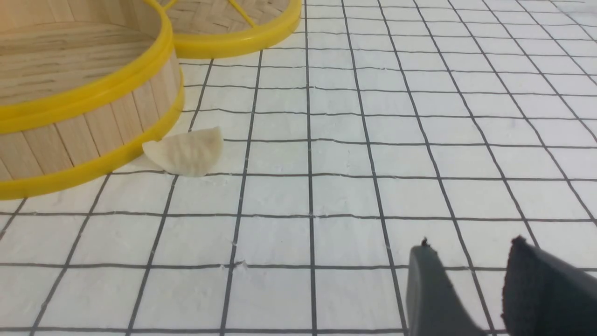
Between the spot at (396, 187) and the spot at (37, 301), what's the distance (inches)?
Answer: Roughly 9.1 in
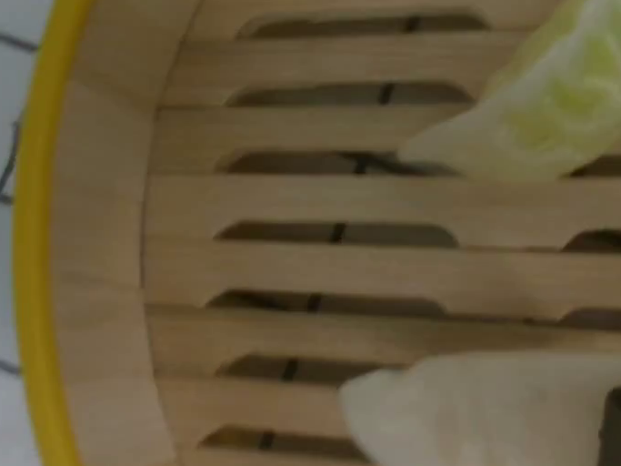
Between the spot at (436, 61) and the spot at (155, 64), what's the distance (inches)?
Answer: Roughly 2.5 in
